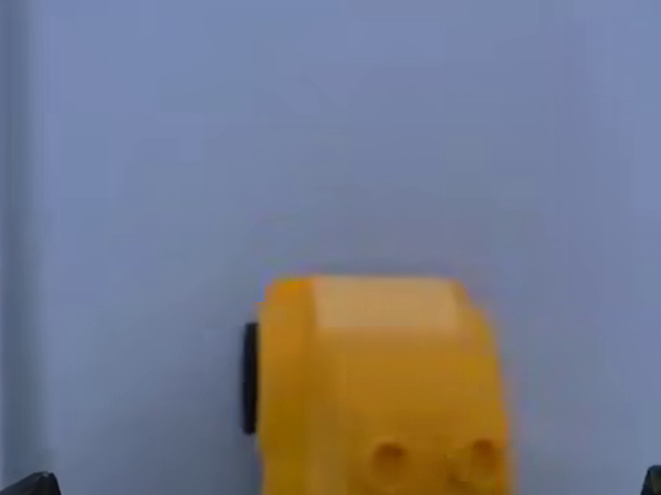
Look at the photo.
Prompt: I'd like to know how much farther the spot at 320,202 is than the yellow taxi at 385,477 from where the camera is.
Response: approx. 6.9cm

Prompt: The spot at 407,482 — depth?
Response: approx. 11.2cm

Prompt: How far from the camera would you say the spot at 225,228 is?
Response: approx. 17.3cm

